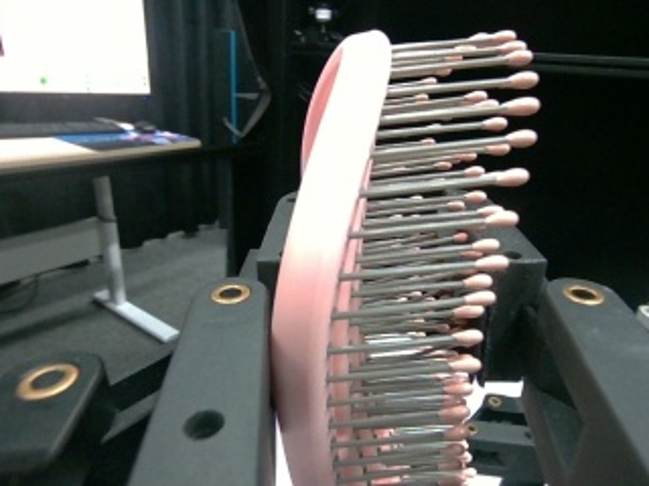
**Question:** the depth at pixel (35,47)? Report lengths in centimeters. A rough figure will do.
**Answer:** 137 cm

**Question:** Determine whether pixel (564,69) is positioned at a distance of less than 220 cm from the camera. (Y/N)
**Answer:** Y

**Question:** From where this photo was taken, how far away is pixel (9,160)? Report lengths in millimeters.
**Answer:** 1019 mm

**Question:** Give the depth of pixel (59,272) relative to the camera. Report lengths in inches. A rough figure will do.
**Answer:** 84 in

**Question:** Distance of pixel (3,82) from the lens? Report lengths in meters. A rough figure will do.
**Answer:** 1.35 m

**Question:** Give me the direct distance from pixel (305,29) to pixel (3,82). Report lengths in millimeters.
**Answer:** 899 mm

